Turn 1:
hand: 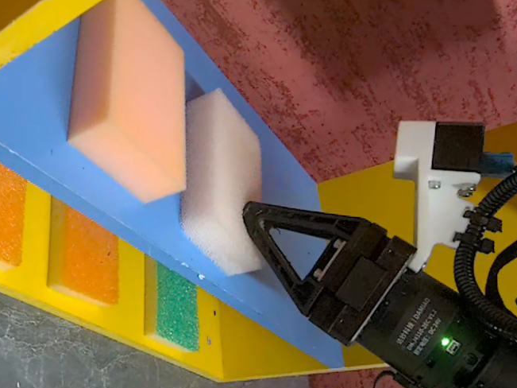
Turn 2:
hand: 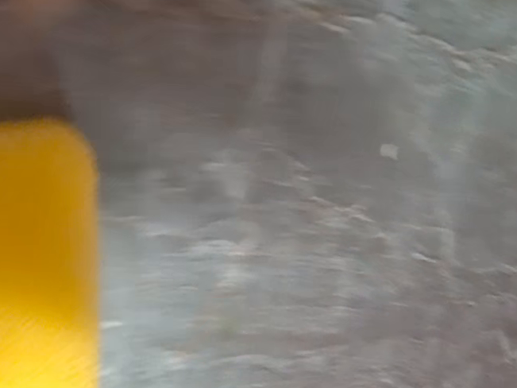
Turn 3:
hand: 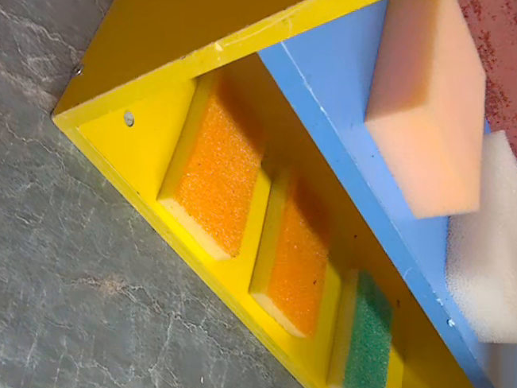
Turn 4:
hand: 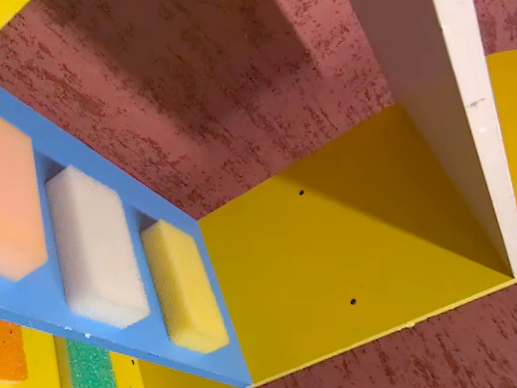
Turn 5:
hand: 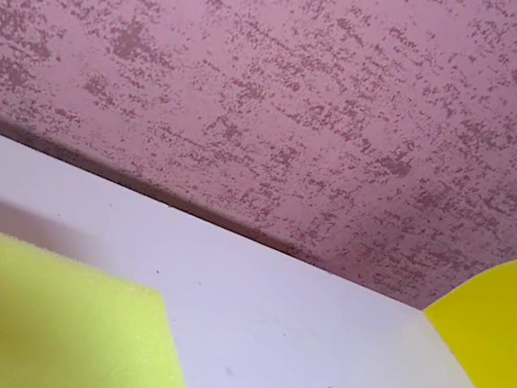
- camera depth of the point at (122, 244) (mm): 224
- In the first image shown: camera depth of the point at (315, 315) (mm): 359
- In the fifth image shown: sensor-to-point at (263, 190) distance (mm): 486
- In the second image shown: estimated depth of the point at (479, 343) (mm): 217
